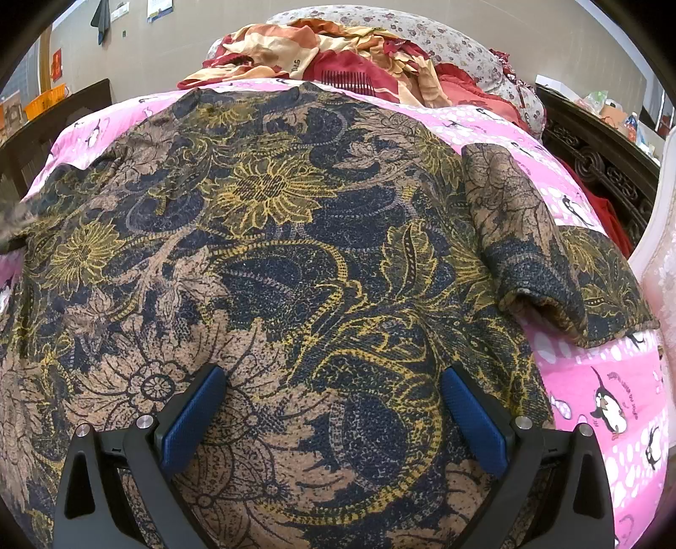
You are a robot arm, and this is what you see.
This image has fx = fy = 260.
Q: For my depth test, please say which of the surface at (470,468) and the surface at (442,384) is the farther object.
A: The surface at (442,384)
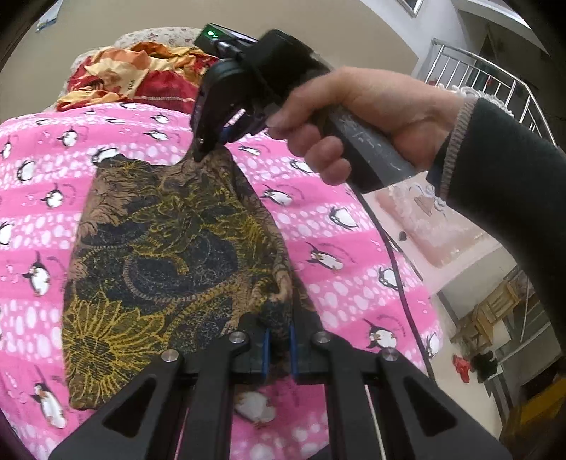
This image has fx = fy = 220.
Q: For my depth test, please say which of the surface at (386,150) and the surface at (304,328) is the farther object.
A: The surface at (386,150)
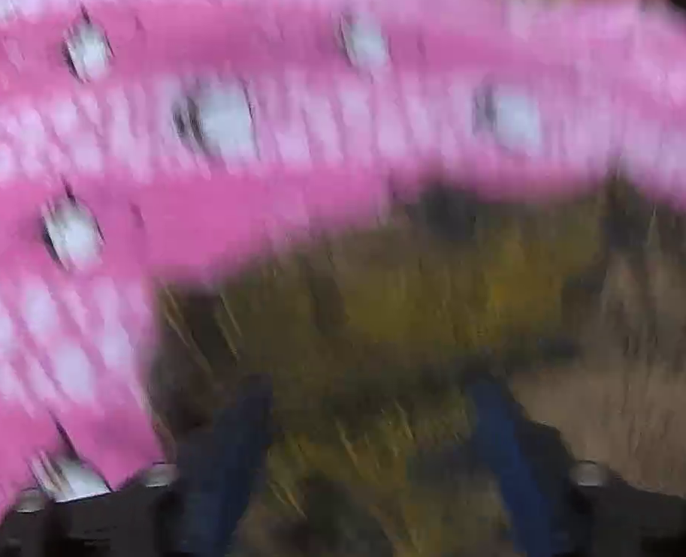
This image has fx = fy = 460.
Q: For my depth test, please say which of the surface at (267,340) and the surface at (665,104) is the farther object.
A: The surface at (665,104)
